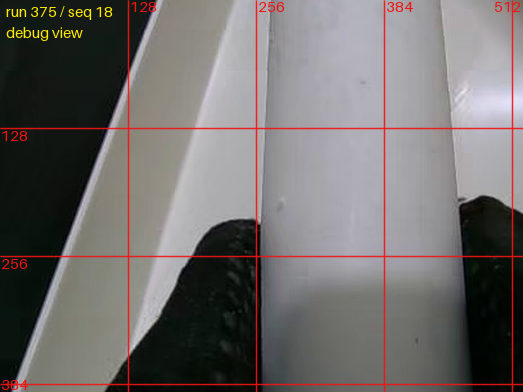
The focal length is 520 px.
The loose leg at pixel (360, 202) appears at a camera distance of 7.6 cm.
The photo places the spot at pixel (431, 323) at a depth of 7.1 cm.
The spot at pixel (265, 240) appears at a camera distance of 8.5 cm.
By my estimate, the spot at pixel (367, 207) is 7.5 cm from the camera.
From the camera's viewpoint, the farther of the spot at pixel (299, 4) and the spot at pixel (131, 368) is the spot at pixel (299, 4).
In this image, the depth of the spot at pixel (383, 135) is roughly 8.0 cm.
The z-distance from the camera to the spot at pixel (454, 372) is 7.1 cm.
